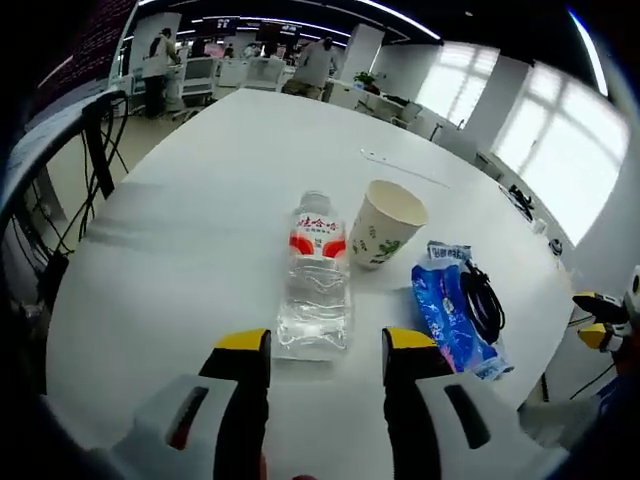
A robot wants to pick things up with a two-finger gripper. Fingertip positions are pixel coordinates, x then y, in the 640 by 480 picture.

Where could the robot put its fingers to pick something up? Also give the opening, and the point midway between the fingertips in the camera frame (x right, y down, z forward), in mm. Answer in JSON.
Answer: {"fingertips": [[271, 251], [352, 270]], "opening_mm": 76, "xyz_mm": [-12, 21, 186]}

